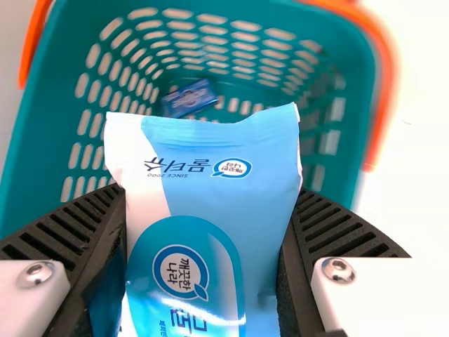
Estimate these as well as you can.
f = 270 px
Prompt: Estimate the blue box @ (189, 98)'s real width, not how big it looks in the image. I need it in cm.
Response: It's about 4.0 cm across.

Prompt: Compute the real length of the blue box @ (189, 98). I need it in cm.
Response: Best guess, 7.8 cm.

Prompt: What's the distance from my viewpoint to the blue box @ (189, 98) in cm?
Response: It's roughly 38.1 cm from the lens.

